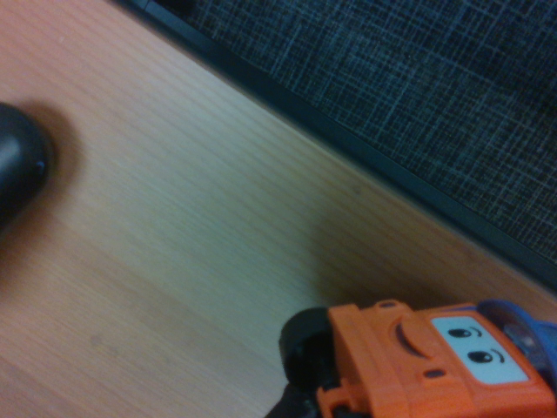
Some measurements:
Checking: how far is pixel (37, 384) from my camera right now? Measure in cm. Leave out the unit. 18.4
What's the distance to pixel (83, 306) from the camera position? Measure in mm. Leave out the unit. 174
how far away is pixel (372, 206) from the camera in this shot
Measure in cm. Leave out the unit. 15.2
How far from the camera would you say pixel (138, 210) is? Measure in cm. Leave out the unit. 16.4
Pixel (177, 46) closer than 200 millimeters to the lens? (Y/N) Y
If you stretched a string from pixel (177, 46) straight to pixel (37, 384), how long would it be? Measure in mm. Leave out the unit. 124
